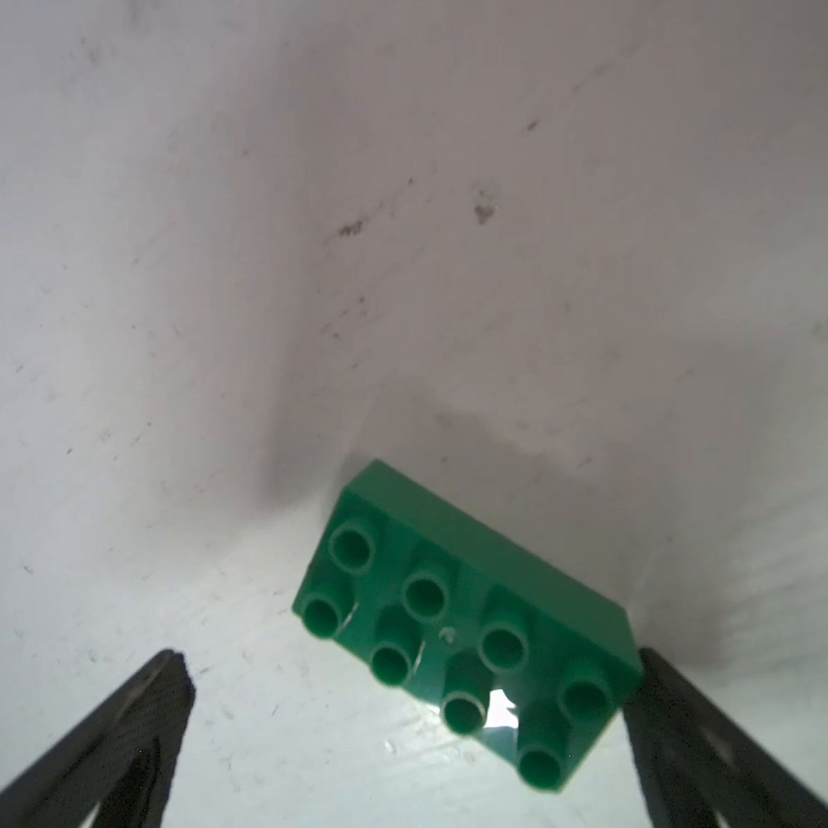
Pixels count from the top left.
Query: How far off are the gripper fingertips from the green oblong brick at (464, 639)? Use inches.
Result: 0.5 in
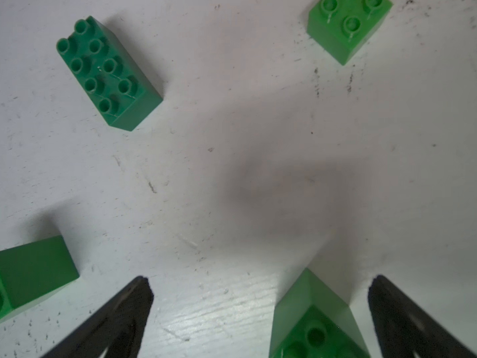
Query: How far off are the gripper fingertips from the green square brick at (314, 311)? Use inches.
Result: 1.0 in
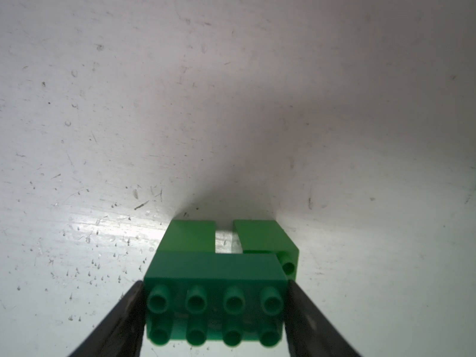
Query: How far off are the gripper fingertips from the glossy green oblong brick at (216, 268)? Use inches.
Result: 0.6 in
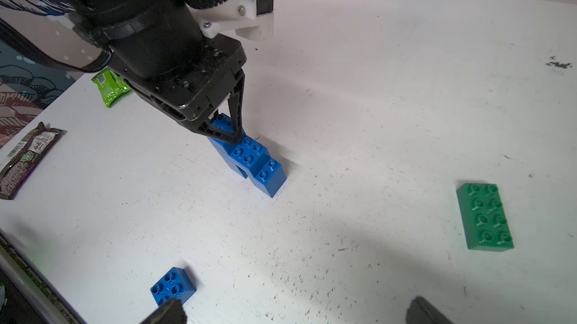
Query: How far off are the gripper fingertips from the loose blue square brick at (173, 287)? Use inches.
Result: 8.1 in
